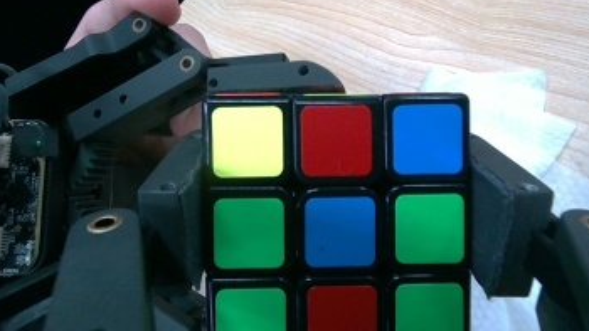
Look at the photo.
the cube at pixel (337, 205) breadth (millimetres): 15
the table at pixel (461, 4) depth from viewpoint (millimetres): 236
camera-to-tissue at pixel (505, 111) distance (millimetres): 189
